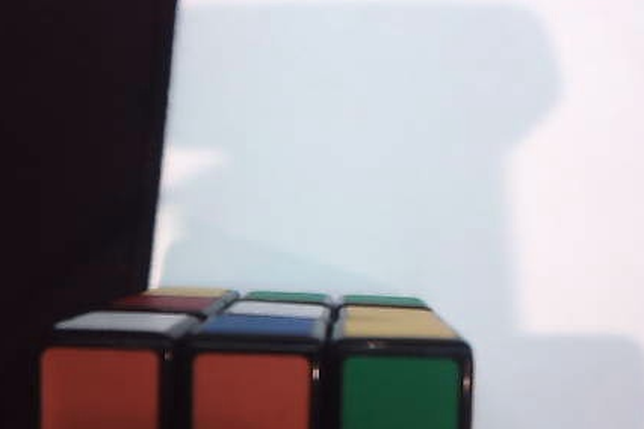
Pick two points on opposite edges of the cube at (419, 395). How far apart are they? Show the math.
Actual span ~ 1.8 cm
Edge pixels: (333, 395), (470, 395)
Span in pixels = 470 - 333 = 137 px
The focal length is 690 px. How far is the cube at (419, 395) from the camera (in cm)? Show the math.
Depth = focal length * actual span / span in pixels = 690 * 1.8 / 137 = 9.1 cm
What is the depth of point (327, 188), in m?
0.145
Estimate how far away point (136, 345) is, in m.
0.089
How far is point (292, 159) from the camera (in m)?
0.144
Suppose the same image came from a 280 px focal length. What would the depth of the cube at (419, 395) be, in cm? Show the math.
Depth = focal length * actual span / span in pixels = 280 * 1.8 / 137 = 3.7 cm
